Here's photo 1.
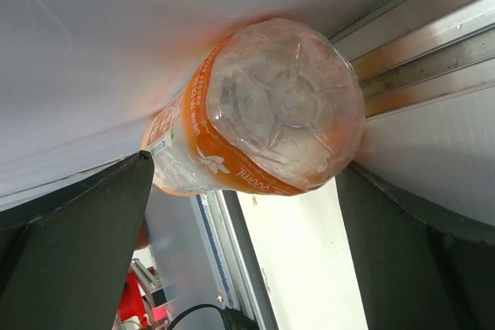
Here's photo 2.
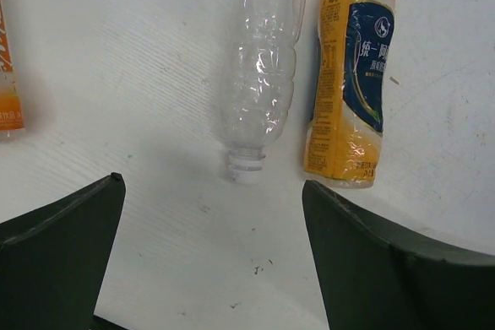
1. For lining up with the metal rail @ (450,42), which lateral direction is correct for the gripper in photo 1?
Right
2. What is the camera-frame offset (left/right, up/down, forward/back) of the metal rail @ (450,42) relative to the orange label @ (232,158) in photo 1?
75 mm right, 40 mm up, 9 mm forward
